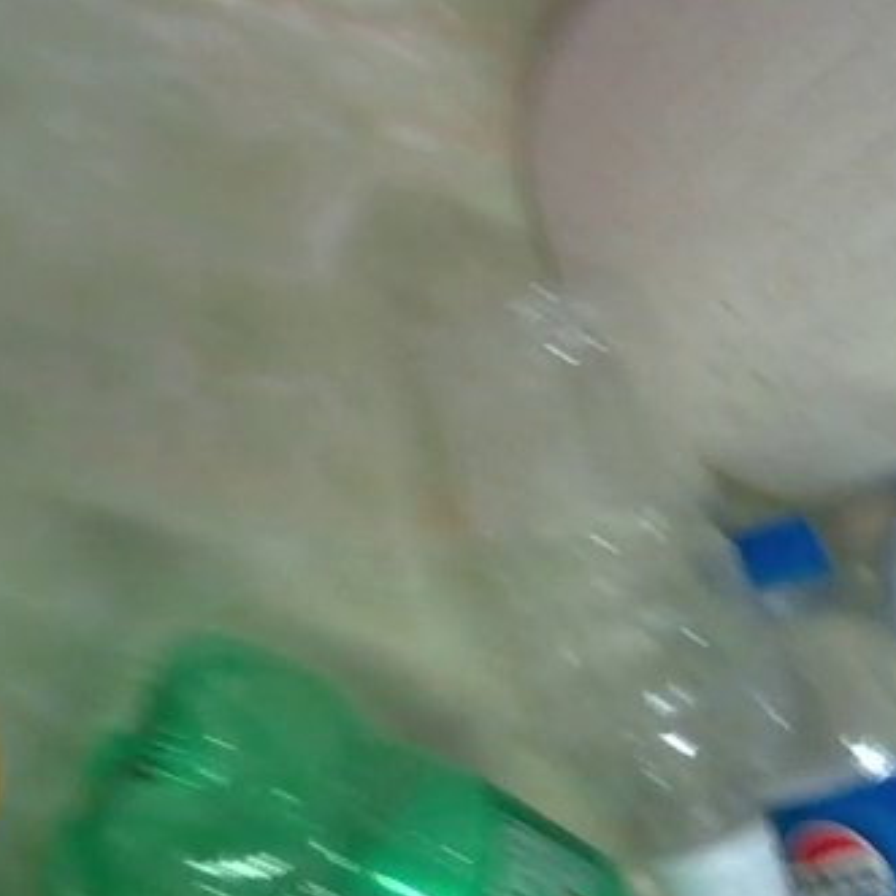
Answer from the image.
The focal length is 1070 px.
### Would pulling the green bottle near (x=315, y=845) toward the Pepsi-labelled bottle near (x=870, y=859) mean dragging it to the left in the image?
no

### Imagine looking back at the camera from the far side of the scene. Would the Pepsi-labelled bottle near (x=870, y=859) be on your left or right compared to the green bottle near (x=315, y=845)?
left

